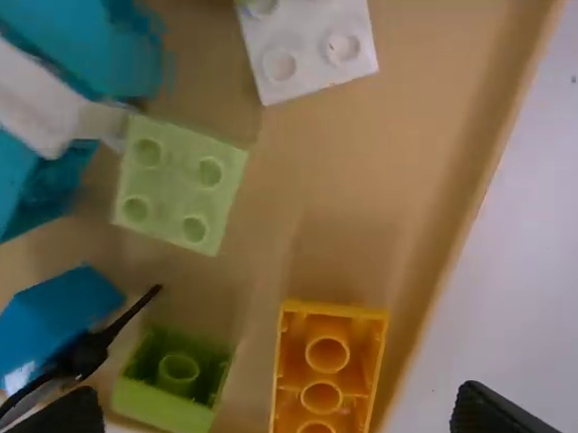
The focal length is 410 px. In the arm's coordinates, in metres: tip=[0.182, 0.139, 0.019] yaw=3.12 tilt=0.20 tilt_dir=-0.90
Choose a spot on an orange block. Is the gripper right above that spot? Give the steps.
Orange block: at (322, 394)
Going straight down, the gripper lands at: (292, 337)
Error right in the image ≈ 0.009 m
Error up in the image ≈ -0.020 m
Image right, in the arm's axes = (cos(yaw), sin(yaw)) = (cos(3.12), sin(3.12)) = (-1.000, 0.022)
Image up, in the arm's axes = (-sin(yaw), cos(yaw)) = (-0.022, -1.000)
Move = error right * image right + error up * image up = 0.009 * (-1.000, 0.022) + (-0.020) * (-0.022, -1.000) = (-0.009, 0.020) m
New position = tip + move = (0.182, 0.139) + (-0.009, 0.020) = (0.173, 0.159) m
Distance to move = sqrt((-0.009)^2 + 0.020^2) = 0.022 m
Lined up (within 0.02 m)? 0.022 >= 0.02, so no
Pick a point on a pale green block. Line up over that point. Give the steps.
Pale green block: at (180, 185)
Going straight down, the gripper lands at: (292, 337)
Error right in the image ≈ -0.029 m
Error up in the image ≈ 0.047 m
Image right, in the arm's axes = (cos(yaw), sin(yaw)) = (cos(3.12), sin(3.12)) = (-1.000, 0.022)
Image up, in the arm's axes = (-sin(yaw), cos(yaw)) = (-0.022, -1.000)
Move = error right * image right + error up * image up = -0.029 * (-1.000, 0.022) + 0.047 * (-0.022, -1.000) = (0.028, -0.048) m
New position = tip + move = (0.182, 0.139) + (0.028, -0.048) = (0.210, 0.091) m
Distance to move = sqrt(0.028^2 + (-0.048)^2) = 0.056 m
Lined up before moving (within 0.02 m)? 0.056 >= 0.02, so no
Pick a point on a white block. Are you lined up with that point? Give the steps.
White block: at (309, 48)
Going straight down, the gripper lands at: (292, 337)
Error right in the image ≈ 0.003 m
Error up in the image ≈ 0.081 m
Image right, in the arm's axes = (cos(yaw), sin(yaw)) = (cos(3.12), sin(3.12)) = (-1.000, 0.022)
Image up, in the arm's axes = (-sin(yaw), cos(yaw)) = (-0.022, -1.000)
Move = error right * image right + error up * image up = 0.003 * (-1.000, 0.022) + 0.081 * (-0.022, -1.000) = (-0.005, -0.081) m
New position = tip + move = (0.182, 0.139) + (-0.005, -0.081) = (0.177, 0.058) m
Distance to move = sqrt((-0.005)^2 + (-0.081)^2) = 0.081 m
Lined up (within 0.02 m)? 0.081 >= 0.02, so no
